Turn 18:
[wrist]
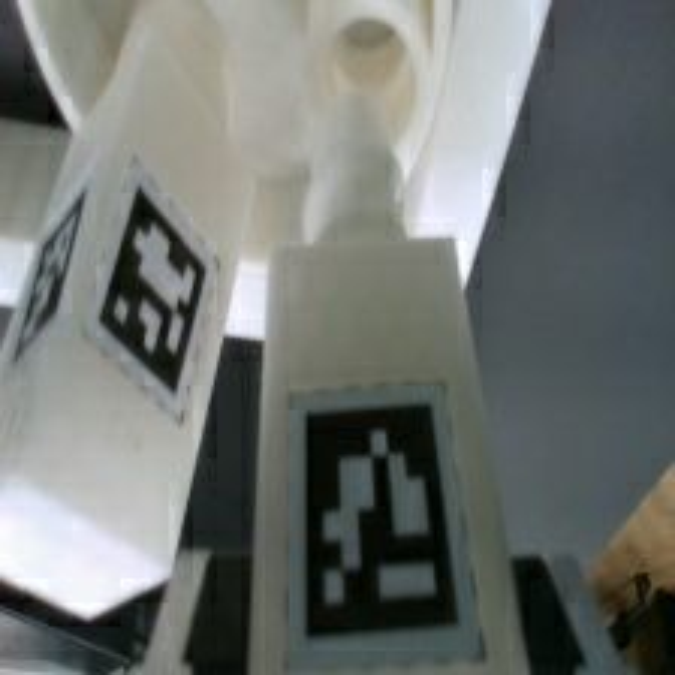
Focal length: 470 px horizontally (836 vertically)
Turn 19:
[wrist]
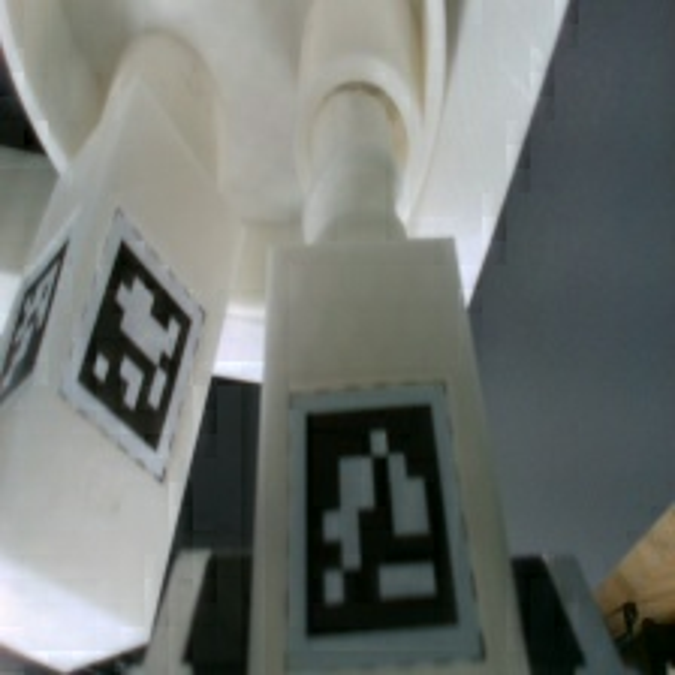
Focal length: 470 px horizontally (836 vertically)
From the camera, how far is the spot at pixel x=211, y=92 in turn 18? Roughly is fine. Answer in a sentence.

It's 129 mm away.

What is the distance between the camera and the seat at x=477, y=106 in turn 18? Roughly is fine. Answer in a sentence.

That's 121 mm.

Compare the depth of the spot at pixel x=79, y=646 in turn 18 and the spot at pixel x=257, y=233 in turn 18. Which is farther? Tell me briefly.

the spot at pixel x=79, y=646 in turn 18

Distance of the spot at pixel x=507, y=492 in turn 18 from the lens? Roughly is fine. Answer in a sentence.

Its depth is about 291 mm.

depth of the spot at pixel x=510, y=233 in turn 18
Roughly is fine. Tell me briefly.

Close to 186 mm.

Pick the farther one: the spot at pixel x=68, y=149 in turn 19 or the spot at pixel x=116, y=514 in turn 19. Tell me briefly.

Probably the spot at pixel x=68, y=149 in turn 19.

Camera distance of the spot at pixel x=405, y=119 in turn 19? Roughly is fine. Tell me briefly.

Looks like 114 mm.

